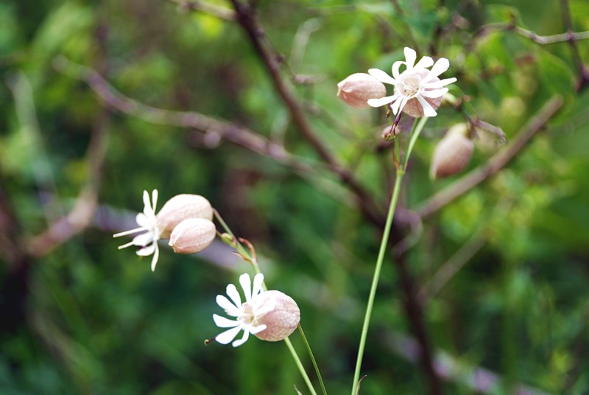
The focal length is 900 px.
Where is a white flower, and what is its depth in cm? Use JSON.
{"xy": [414, 85], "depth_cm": 18.1}
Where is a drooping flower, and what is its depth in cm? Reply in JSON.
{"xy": [166, 222], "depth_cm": 20.0}
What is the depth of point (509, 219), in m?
0.298
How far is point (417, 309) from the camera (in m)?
0.287
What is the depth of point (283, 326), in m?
0.182
